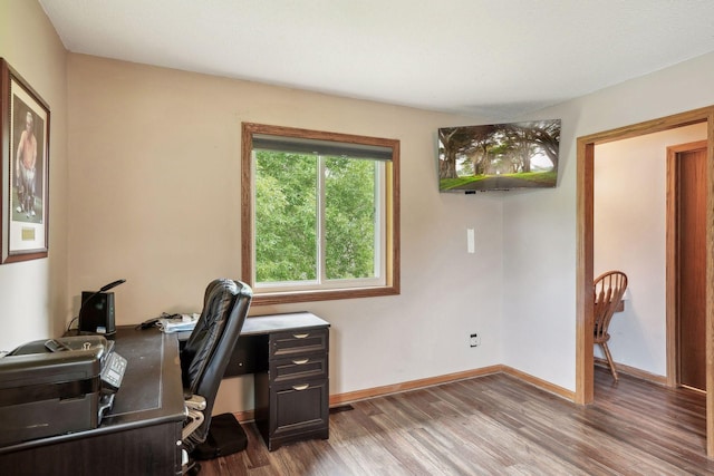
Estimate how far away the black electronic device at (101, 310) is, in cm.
234.4
